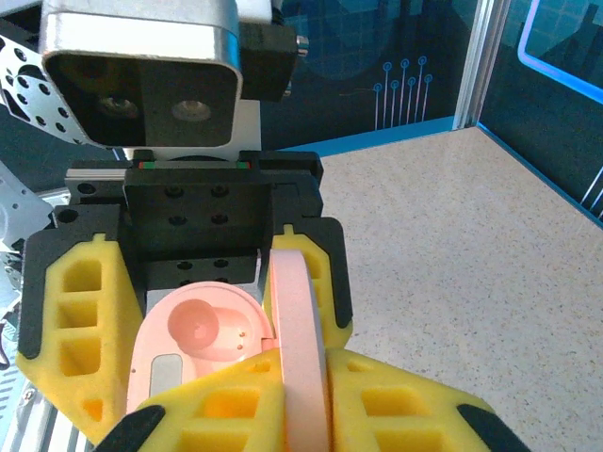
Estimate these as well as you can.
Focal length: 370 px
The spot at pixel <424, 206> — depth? About 613 millimeters
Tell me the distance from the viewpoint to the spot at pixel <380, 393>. About 70 millimeters
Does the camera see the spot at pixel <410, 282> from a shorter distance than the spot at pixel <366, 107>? Yes
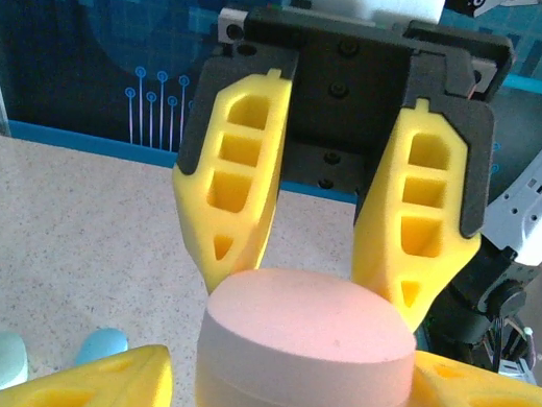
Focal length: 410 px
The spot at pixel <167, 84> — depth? About 684 millimeters
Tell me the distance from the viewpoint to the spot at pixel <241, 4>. About 606 millimeters
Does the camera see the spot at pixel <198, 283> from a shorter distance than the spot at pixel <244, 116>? No
